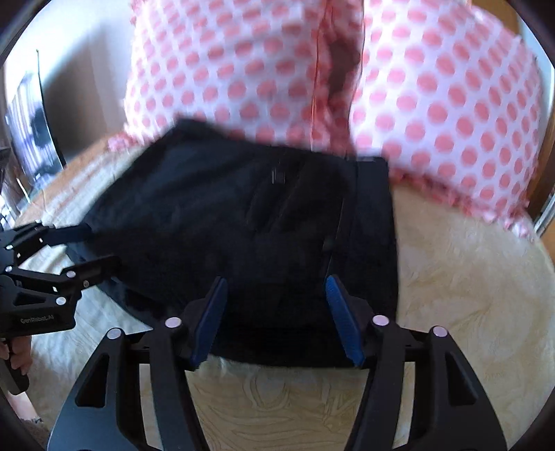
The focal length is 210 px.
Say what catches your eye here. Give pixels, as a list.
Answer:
- dark screen (38, 132)

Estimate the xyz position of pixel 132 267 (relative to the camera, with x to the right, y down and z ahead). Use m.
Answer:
(-0.110, 0.031, 0.134)

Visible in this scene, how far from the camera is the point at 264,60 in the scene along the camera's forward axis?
0.784 feet

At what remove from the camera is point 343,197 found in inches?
6.64

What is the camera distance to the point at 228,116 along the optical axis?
28.6cm

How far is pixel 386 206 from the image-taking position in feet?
0.535

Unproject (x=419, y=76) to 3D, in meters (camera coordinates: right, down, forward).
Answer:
(0.193, -0.204, 0.188)

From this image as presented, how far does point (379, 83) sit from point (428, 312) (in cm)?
30.4

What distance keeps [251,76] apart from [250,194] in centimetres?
20.4

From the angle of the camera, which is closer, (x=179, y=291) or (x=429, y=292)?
(x=179, y=291)

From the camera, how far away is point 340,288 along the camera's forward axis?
9.7 cm

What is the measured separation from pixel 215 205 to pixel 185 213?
0.026m

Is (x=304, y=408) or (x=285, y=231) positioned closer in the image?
(x=304, y=408)

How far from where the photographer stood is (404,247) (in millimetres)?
179

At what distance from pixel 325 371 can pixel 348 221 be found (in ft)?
0.346

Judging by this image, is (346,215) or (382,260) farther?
(346,215)

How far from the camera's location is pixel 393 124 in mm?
248

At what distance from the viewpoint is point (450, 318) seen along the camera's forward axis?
12.3cm
